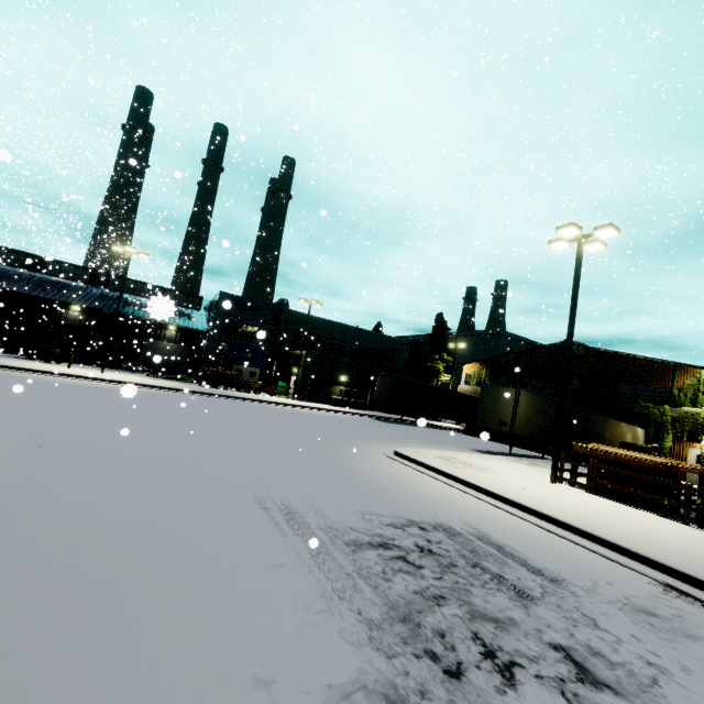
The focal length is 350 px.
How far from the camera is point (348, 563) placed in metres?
5.18

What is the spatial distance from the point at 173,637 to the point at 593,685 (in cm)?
419

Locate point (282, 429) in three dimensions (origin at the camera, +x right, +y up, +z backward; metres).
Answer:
(-3.30, -3.67, -16.64)

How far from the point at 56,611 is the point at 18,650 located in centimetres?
50

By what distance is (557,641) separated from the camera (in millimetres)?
4207

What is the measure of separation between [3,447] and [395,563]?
859 cm

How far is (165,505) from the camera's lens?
19.9 ft

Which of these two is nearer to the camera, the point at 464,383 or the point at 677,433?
the point at 677,433

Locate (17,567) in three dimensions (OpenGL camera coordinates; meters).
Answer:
(-3.67, -2.35, -3.85)

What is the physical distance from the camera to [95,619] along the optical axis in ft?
10.9

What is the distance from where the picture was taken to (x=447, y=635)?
396 centimetres

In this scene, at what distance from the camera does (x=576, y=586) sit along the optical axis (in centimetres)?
573

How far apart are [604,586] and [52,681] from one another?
24.3 ft

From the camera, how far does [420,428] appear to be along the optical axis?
30.4 m

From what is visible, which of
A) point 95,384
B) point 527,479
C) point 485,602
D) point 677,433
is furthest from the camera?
point 677,433

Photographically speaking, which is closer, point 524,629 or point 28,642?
point 28,642

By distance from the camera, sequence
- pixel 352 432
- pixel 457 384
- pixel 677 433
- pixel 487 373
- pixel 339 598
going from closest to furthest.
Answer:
pixel 339 598, pixel 352 432, pixel 677 433, pixel 487 373, pixel 457 384

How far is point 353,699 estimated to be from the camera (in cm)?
295

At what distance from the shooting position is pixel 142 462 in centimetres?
819

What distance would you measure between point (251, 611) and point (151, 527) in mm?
2410

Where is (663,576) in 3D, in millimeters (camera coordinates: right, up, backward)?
(5842, -4214, -6594)

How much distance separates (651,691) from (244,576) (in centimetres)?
455

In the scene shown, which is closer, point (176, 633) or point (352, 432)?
point (176, 633)
